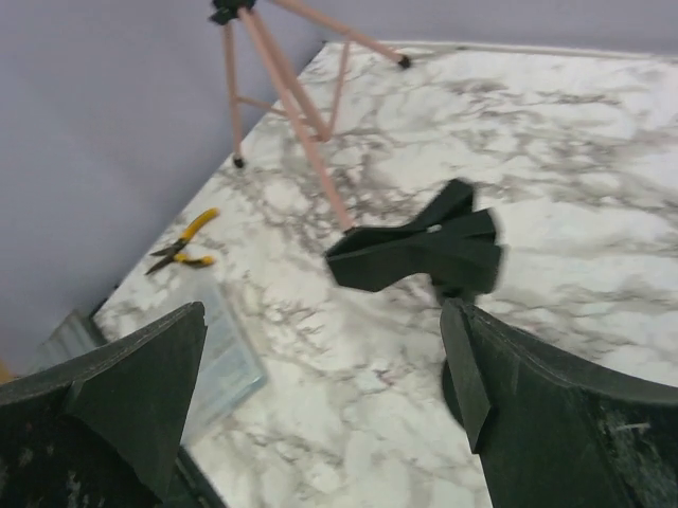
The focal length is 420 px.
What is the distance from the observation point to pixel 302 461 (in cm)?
43.1

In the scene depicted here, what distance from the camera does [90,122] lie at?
0.66 m

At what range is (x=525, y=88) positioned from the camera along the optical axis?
1.846 feet

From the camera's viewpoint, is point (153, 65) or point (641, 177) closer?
point (641, 177)

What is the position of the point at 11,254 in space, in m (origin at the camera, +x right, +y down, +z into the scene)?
(-0.527, -0.004, 0.652)

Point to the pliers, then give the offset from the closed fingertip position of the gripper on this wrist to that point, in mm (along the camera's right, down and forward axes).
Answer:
[180, 242], offset (-269, -44, 556)

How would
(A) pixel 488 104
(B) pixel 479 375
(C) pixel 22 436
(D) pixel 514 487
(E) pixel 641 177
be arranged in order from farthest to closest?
1. (A) pixel 488 104
2. (E) pixel 641 177
3. (B) pixel 479 375
4. (D) pixel 514 487
5. (C) pixel 22 436

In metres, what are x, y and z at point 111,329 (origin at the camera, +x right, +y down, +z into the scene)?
(-0.382, 0.120, 0.682)

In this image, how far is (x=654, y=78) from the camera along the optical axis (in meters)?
0.48

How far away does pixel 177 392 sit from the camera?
0.403 ft

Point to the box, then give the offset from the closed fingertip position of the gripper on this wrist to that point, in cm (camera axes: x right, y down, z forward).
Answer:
(217, 366), offset (-14.4, 11.2, 34.8)

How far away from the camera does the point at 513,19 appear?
592mm

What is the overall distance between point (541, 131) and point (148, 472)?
549 millimetres

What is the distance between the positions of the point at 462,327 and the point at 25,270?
77.9cm

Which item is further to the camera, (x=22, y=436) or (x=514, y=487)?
(x=514, y=487)

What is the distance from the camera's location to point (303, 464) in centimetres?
42.9

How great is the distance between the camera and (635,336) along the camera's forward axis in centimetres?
36.0

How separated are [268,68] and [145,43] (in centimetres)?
33.9

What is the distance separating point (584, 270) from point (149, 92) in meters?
0.71
